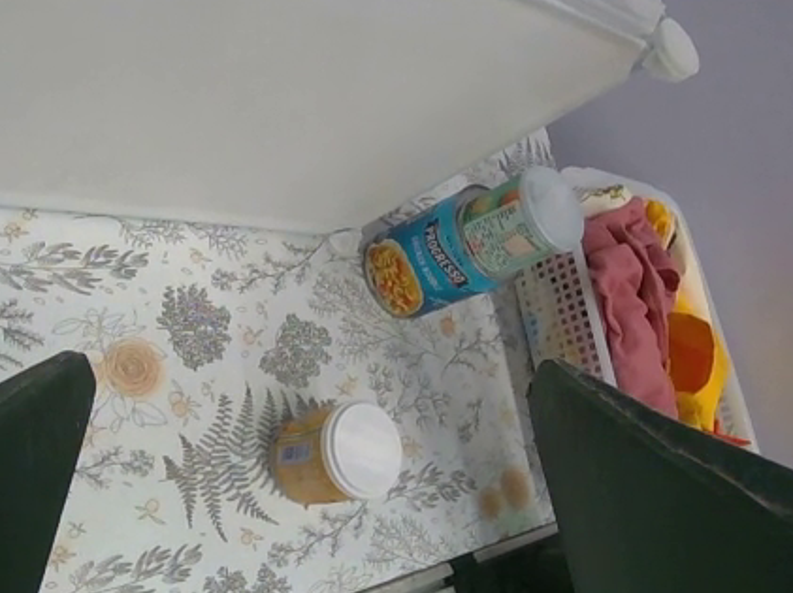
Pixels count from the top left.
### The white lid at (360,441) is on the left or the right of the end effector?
Right.

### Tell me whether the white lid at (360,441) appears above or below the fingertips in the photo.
Below.

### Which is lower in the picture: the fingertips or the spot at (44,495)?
The spot at (44,495).

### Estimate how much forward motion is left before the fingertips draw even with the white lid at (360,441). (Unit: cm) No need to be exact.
Approximately 15cm.

